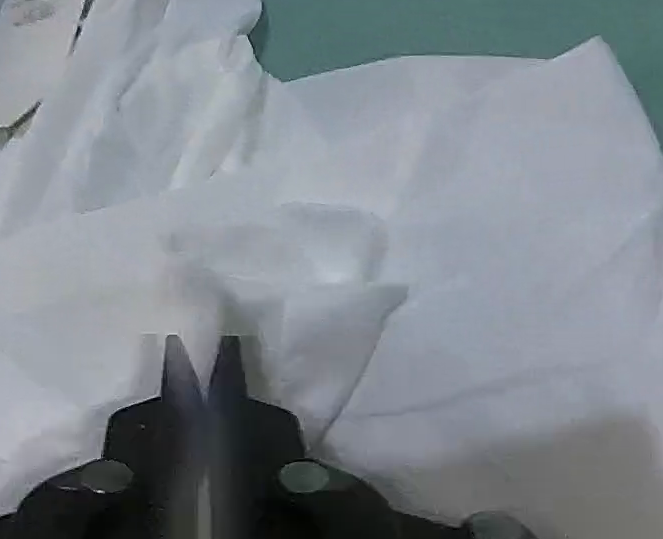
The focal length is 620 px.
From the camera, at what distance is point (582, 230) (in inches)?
6.14

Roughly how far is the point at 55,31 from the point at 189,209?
117 mm

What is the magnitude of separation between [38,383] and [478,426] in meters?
0.122

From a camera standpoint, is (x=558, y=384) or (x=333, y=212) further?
(x=333, y=212)

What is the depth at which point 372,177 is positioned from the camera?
0.563ft

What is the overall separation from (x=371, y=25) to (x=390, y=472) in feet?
0.499

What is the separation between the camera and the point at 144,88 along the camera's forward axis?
0.192 m

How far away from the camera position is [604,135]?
0.166 m

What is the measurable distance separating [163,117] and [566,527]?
167 mm

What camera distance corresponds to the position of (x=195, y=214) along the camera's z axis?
171mm

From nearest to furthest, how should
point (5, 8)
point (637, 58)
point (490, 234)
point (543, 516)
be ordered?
point (543, 516), point (490, 234), point (637, 58), point (5, 8)

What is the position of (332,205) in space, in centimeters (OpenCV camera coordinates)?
(0.0, -1.7, 17.0)

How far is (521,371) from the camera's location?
0.145m

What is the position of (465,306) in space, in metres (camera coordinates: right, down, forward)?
(0.034, 0.010, 0.155)

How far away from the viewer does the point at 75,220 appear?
0.178 metres

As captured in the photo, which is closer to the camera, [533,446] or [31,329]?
[533,446]

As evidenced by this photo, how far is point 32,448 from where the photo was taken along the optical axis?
0.156 meters

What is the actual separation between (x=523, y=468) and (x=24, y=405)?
137 millimetres

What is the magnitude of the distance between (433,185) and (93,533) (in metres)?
0.126

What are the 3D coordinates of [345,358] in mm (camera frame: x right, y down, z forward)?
(4, 22, 154)

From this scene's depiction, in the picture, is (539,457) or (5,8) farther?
(5,8)

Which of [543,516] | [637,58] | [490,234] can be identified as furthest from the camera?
[637,58]

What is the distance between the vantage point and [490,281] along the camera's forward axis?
6.16 inches
